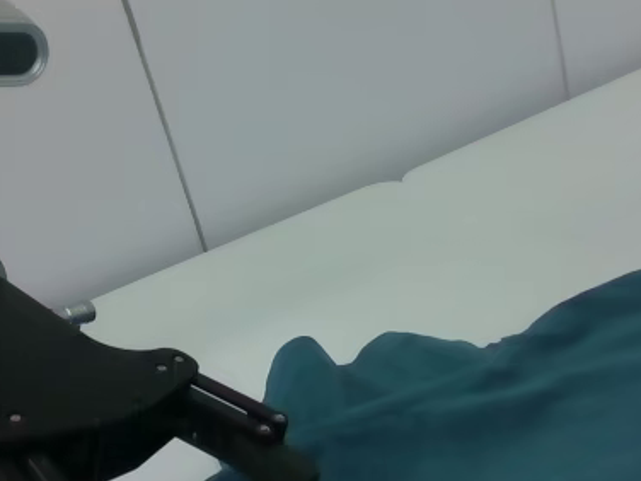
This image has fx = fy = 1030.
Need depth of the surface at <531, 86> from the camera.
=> 40.0 inches
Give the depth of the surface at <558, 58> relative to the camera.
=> 40.2 inches
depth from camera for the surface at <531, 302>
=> 24.8 inches
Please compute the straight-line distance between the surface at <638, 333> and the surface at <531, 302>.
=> 3.4 inches
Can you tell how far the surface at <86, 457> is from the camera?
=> 12.9 inches
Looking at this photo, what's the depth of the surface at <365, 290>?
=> 28.2 inches
